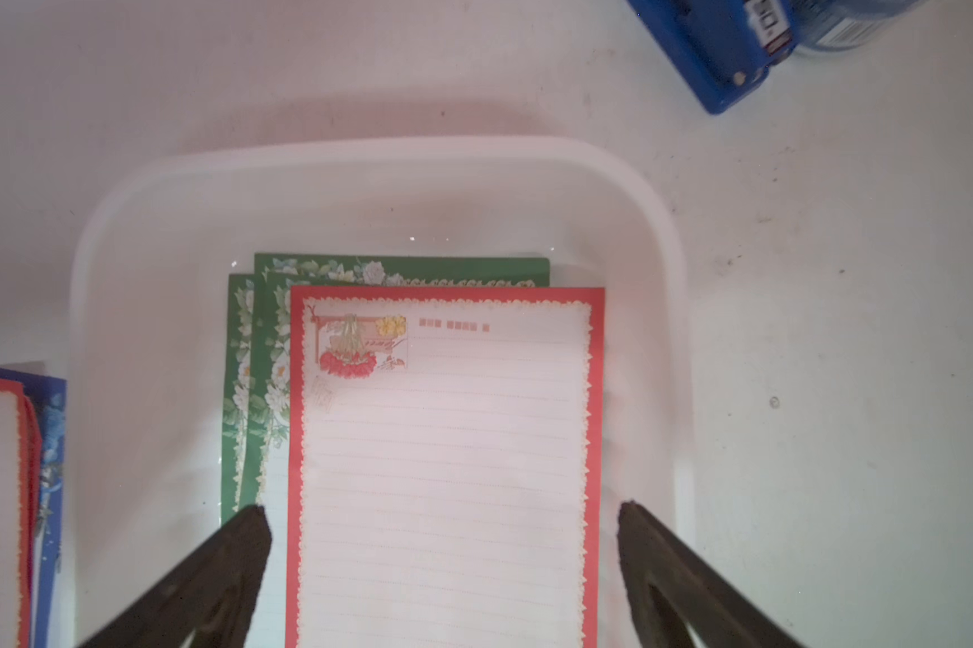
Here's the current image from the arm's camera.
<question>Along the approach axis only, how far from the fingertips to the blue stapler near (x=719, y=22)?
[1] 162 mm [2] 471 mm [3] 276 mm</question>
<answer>1</answer>
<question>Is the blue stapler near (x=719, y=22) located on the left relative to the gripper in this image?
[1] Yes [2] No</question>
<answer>2</answer>
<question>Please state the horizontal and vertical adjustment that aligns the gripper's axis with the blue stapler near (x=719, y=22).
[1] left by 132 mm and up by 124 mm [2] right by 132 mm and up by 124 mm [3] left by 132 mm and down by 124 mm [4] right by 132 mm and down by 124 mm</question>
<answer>2</answer>
